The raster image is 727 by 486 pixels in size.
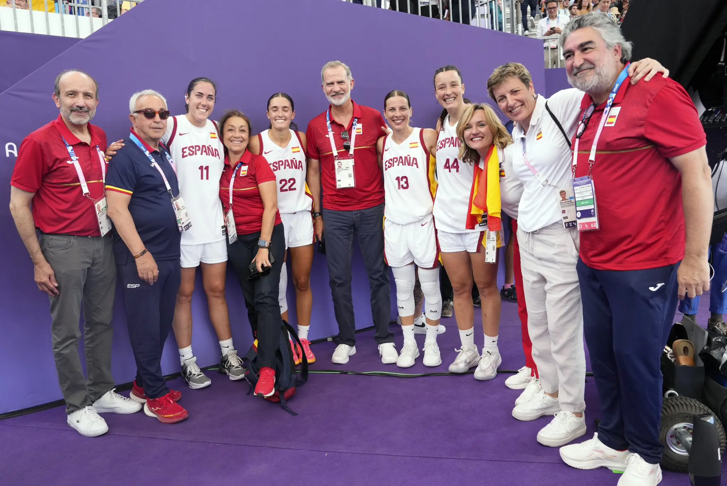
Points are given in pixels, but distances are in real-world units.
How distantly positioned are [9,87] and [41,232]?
119 centimetres

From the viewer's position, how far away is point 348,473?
235 cm

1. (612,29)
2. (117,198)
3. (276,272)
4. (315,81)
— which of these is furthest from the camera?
(315,81)

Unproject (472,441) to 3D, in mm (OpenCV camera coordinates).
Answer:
(512, 935, 2568)

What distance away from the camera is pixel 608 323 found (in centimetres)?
208

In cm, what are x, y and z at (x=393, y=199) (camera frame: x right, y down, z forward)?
(20, -29, 359)

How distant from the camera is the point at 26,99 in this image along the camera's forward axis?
3.01m

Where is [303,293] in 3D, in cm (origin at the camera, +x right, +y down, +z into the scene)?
(-43, 36, 388)

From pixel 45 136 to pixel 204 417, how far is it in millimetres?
1672

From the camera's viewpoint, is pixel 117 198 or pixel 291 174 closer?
pixel 117 198

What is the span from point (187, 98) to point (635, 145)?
8.46ft

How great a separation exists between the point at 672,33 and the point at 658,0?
0.71ft

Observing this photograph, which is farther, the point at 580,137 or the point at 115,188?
the point at 115,188

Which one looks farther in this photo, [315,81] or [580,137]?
[315,81]

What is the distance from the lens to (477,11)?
5887 mm

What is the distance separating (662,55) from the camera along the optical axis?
295cm

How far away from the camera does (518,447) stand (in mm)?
2488

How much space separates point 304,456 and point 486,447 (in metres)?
0.84

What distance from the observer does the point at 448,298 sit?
4.74m

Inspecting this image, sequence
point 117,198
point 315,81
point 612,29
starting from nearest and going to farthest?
point 612,29
point 117,198
point 315,81

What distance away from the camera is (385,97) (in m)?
4.03

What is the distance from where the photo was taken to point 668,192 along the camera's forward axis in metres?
1.85

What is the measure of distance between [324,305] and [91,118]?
2.16 metres
